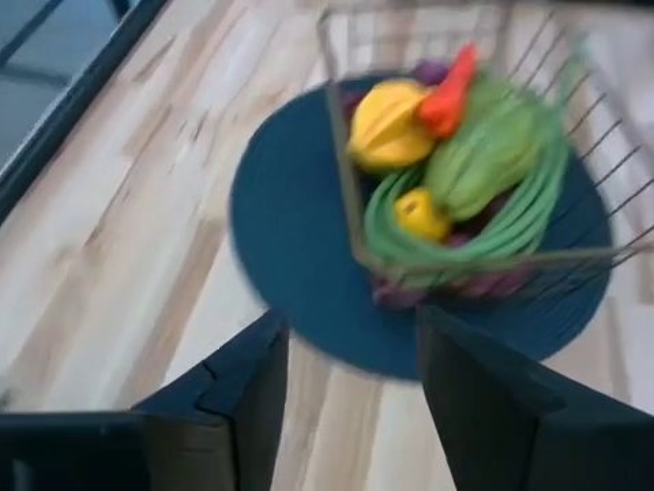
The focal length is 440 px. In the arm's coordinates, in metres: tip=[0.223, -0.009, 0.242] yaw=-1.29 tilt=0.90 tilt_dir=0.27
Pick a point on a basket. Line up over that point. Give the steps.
Basket: at (497, 150)
Spot straight below the gripper: (322, 458)
Error right in the picture ≈ 0.123 m
Error up in the picture ≈ 0.183 m
Picture right, in the arm's axes = (cos(yaw), sin(yaw)) = (cos(-1.29), sin(-1.29)) = (0.277, -0.961)
Picture up, in the arm's axes = (-sin(yaw), cos(yaw)) = (0.961, 0.277)
Move = error right × picture right + error up × picture up = 0.123 × (0.277, -0.961) + 0.183 × (0.961, 0.277) = (0.210, -0.068) m
Target = tip + move = (0.223, -0.009) + (0.210, -0.068) = (0.433, -0.077) m
Distance to move = √(0.210² + (-0.068)²) = 0.221 m
Lined up before the move (within 0.02 m)? 0.221 ≥ 0.02, so no
